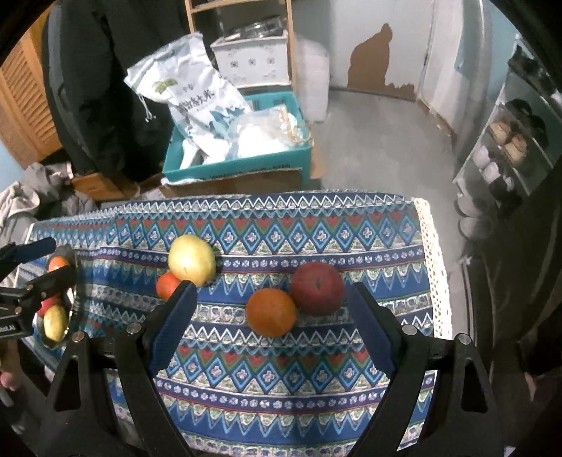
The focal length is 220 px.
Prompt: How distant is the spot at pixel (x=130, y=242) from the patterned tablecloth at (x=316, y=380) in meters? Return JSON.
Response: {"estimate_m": 0.379}

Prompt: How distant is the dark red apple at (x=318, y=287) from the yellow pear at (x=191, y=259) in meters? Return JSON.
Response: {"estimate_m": 0.162}

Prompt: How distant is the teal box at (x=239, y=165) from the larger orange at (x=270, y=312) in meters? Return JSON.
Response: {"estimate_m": 0.325}

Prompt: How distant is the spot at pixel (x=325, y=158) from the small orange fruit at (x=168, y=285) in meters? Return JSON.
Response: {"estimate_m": 0.849}

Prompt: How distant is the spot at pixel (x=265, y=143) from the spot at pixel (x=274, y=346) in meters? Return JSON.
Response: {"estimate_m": 0.408}

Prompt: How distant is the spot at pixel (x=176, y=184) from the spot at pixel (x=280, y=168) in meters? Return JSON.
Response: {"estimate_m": 0.249}

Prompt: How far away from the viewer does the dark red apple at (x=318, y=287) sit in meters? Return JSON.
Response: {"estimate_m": 0.241}

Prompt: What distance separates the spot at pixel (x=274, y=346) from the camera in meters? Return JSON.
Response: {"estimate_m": 0.260}

